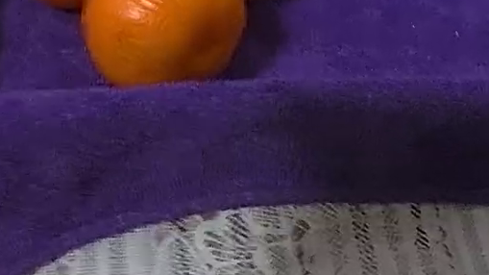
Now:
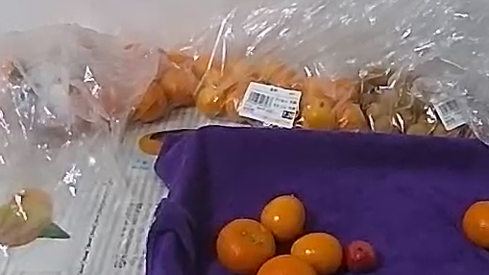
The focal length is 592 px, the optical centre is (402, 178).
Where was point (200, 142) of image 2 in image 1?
out of view
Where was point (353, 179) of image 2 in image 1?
out of view
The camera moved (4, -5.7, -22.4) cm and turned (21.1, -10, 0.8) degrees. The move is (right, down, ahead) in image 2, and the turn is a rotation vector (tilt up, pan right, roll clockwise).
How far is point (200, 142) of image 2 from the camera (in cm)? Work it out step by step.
In image 1: out of view, so can't triangulate
Estimated depth ~ 47.7 cm
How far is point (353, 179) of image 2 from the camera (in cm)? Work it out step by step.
In image 1: out of view, so can't triangulate
Estimated depth ~ 51.8 cm
